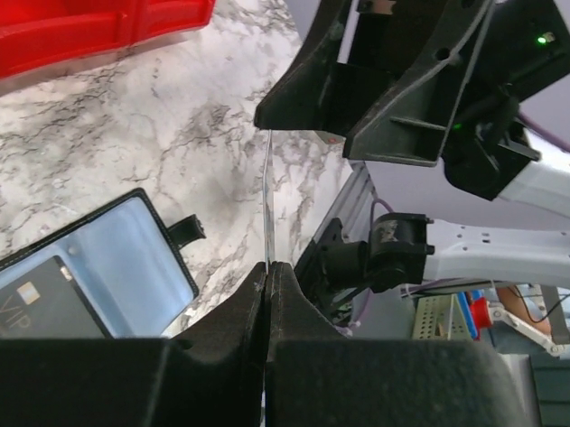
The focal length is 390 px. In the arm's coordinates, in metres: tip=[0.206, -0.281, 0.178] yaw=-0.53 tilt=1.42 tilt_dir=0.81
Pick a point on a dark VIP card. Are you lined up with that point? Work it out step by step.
Dark VIP card: pixel (36, 309)
Where the gripper would land if lowered straight down: (48, 314)
Offset right in the picture ≈ -0.007 m
Offset up in the picture ≈ 0.002 m
Picture right, in the arm's axes = (cos(yaw), sin(yaw)) = (cos(-0.53), sin(-0.53)) = (0.863, -0.506)
Picture up, in the arm's axes = (-sin(yaw), cos(yaw)) = (0.506, 0.863)
Move = offset right · picture right + offset up · picture up = -0.007 · (0.863, -0.506) + 0.002 · (0.506, 0.863) = (-0.005, 0.005) m
Goal = tip + move = (0.206, -0.281) + (-0.005, 0.005) = (0.201, -0.276) m
Length of the move = √((-0.005)² + 0.005²) = 0.007 m
Lined up (within 0.02 m)? 0.007 < 0.02, so yes
